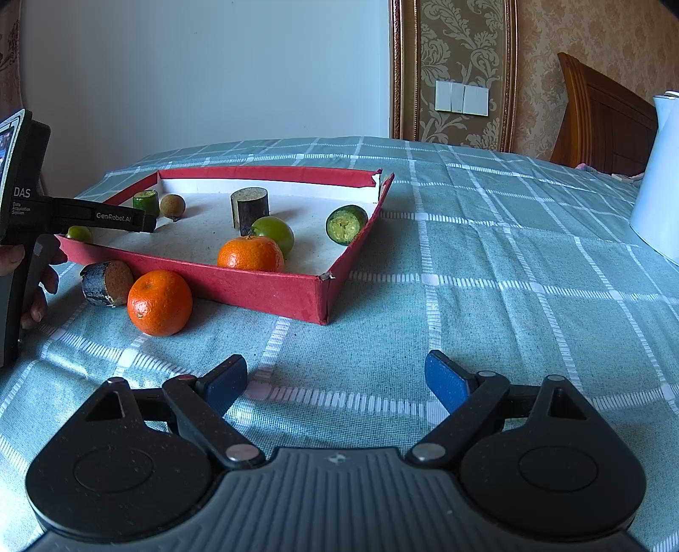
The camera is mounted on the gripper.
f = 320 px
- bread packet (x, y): Not visible.
- measured depth of point (x=568, y=194): 39.3 cm.
- distance from camera to point (x=224, y=364): 11.5 cm.
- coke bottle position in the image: Not found.
- estimated 3D distance, point (x=154, y=346) to the dark cut chunk at (x=106, y=283): 6.5 cm.
